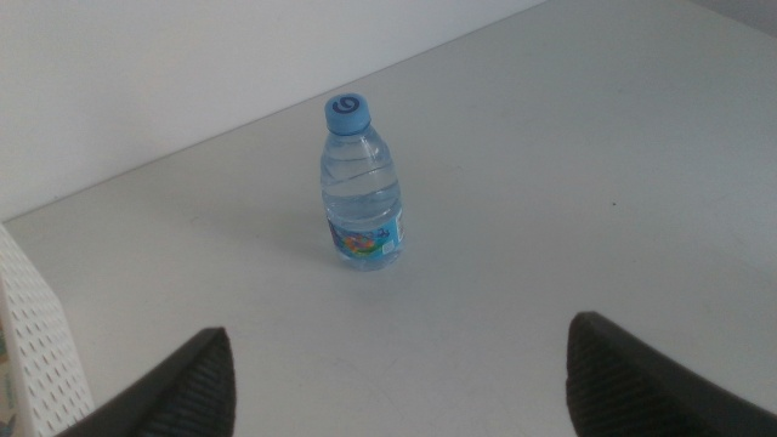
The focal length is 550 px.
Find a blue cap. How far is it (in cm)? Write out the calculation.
Position in the image: (346, 109)
Opposite edges: (326, 118), (368, 110)
Apparent span = √((368 − 326)² + (118 − 110)²) = 43 px
Actual span ≈ 3.1 cm
Distance = focal length × actual span / apparent span = 550 × 3.1 / 43 = 39.7 cm
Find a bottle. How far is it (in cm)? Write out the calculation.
Position in the image: (359, 183)
Opposite edges: (322, 190), (395, 174)
Apparent span = √((395 − 322)² + (190 − 174)²) = 75 px
Actual span ≈ 6.1 cm
Distance = focal length × actual span / apparent span = 550 × 6.1 / 75 = 44.7 cm
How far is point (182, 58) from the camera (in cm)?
57.1
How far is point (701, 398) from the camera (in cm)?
8.1
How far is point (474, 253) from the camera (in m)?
0.49
